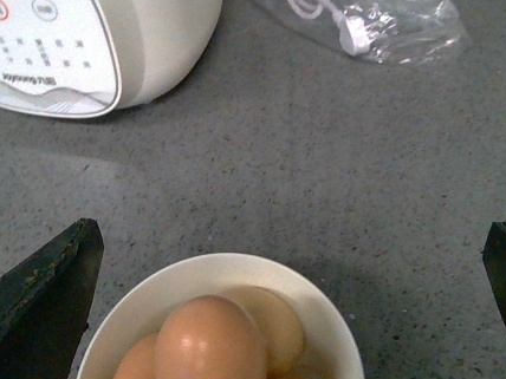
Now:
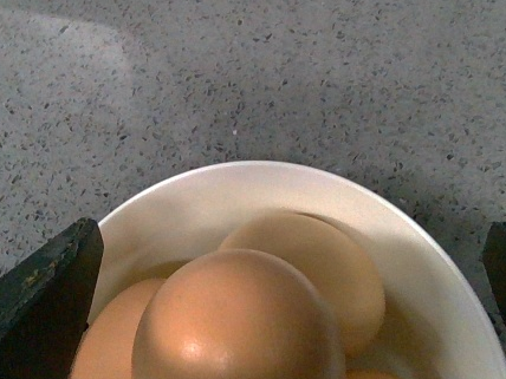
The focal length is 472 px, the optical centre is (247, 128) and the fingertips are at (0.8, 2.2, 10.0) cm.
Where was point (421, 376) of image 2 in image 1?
out of view
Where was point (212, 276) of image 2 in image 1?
[192, 309]
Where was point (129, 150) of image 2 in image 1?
[136, 253]
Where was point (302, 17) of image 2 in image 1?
[255, 154]
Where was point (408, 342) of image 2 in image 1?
[320, 365]
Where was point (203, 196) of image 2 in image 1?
[188, 278]
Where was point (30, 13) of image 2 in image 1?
[61, 156]
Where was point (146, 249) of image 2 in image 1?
[150, 315]
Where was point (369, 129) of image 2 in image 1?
[301, 232]
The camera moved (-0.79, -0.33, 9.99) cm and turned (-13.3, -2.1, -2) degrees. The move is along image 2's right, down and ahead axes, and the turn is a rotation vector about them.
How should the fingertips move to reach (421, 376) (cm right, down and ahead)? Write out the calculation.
In image 1: out of view, so can't triangulate
Depth ≈ 12.3 cm
Right of the camera = (x − centre x) × depth / focal length = (421 − 247) × 12.3 / 472 = 4.5 cm
Down from the camera = (y − centre y) × depth / focal length = (376 − 128) × 12.3 / 472 = 6.5 cm
Offset = (right, down, depth) − fingertips = (4.5, 6.5, 12.3) − (0.8, 2.2, 10.0) = (3.7, 4.3, 2.3) cm
Between the fingers? no
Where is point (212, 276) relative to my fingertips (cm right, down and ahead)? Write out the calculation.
In image 1: (192, 309)
Lens distortion: small
Corrected for the turn = (192, 309) rotated by (13.3, 2.1, 2) degrees = (208, 190)
Shift in y = 190 − 276 = -86 px
Pixels from centre = 190 − 128 = 62 px
Depth = (focal length × move down − pixels from centre × move ahead) / shift = (472 × (-0.33) − 62 × 9.99) / (-86) = (-155.76 − 619.38) / (-86) = -775.14 / (-86) = 9.0 cm
Right of the camera = (x − centre x) × depth / focal length = (212 − 247) × 9.0 / 472 = -0.7 cm
Down from the camera = (y − centre y) × depth / focal length = (276 − 128) × 9.0 / 472 = 2.8 cm
Offset = (right, down, depth) − fingertips = (-0.7, 2.8, 9.0) − (0.8, 2.2, 10.0) = (-1.5, 0.6, -1.0) cm
Between the fingers? yes
